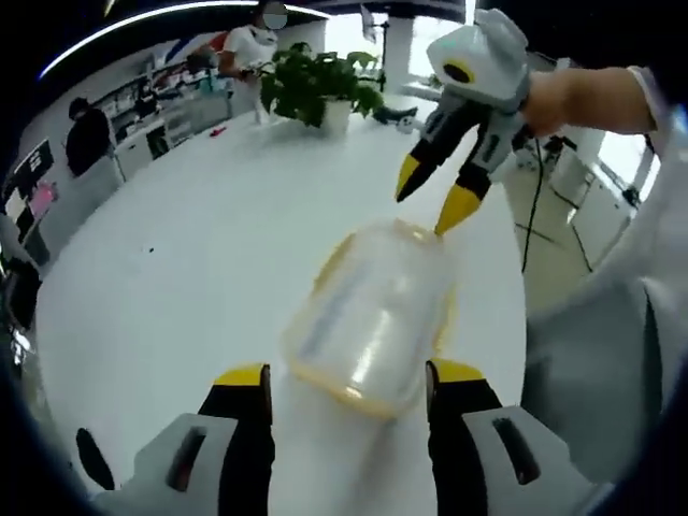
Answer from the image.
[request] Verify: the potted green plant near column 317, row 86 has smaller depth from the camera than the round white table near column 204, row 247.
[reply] No
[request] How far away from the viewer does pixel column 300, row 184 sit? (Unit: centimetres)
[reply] About 42.0 cm
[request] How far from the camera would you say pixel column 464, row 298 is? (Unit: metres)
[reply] About 0.263 m
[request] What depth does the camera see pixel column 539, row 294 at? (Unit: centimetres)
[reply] About 120.9 cm
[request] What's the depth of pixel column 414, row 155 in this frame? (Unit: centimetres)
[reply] About 20.2 cm
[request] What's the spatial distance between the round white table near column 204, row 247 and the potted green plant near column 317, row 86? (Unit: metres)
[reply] About 0.490 m
